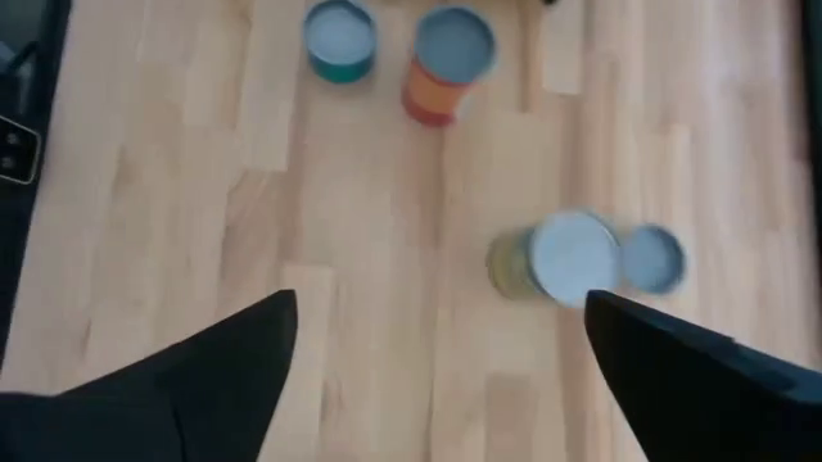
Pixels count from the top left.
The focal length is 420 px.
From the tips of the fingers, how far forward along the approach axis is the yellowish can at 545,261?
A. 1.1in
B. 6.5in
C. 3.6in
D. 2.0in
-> B
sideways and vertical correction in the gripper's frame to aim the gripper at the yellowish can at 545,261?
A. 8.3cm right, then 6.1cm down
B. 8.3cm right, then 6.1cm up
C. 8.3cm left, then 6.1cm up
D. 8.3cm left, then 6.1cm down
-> A
